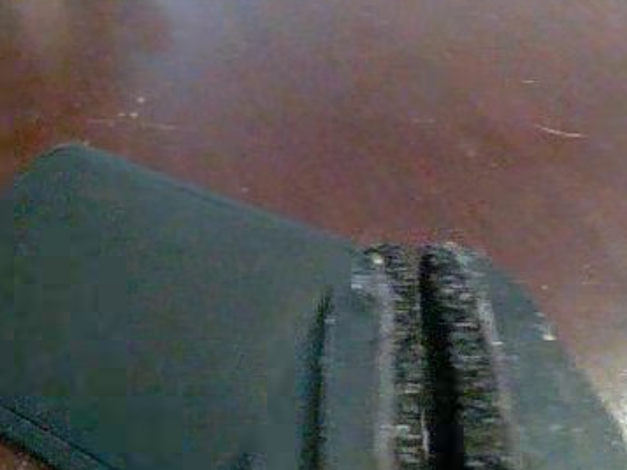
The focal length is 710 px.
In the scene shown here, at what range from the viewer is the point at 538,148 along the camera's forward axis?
0.168m

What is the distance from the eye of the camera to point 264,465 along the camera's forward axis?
7.1 centimetres

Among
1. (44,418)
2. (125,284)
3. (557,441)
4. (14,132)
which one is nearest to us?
(557,441)

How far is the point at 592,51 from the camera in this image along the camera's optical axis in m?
0.192

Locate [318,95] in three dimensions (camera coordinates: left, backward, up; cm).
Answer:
(-0.1, -18.5, 3.7)

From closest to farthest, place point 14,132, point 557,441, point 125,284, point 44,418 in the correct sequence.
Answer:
point 557,441 < point 44,418 < point 125,284 < point 14,132

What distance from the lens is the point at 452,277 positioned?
8.8 cm

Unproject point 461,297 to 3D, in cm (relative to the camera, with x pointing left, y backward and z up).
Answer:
(-1.7, -8.4, -0.7)

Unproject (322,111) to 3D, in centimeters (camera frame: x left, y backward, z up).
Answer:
(-0.2, -18.1, 3.2)

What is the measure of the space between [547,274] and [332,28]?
102 mm

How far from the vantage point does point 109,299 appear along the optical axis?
149mm

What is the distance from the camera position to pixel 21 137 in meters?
0.184

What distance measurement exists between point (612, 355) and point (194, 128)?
4.35 inches

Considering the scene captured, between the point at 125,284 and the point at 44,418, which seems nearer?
the point at 44,418

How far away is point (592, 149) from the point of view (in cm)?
16.6

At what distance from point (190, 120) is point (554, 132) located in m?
0.091

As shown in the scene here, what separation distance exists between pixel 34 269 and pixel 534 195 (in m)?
0.110

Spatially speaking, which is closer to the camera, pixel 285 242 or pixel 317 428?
pixel 317 428

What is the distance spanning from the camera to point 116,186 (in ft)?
0.560

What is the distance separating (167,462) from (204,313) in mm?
31

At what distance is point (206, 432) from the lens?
0.417 ft

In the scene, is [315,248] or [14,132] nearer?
[315,248]
